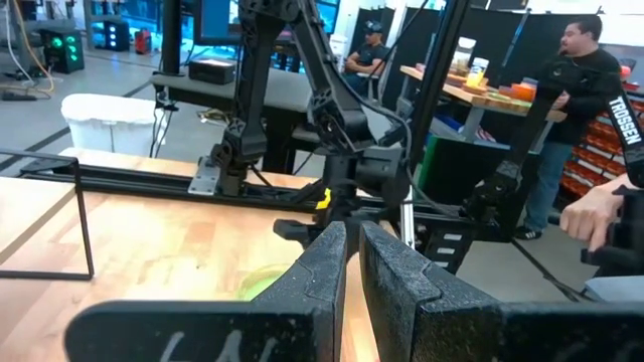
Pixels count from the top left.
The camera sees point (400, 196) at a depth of forty-five centimetres.
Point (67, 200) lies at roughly thirty-seven centimetres from the camera.
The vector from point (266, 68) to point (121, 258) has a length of thirty-eight centimetres.
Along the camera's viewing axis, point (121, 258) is forty-eight centimetres out.
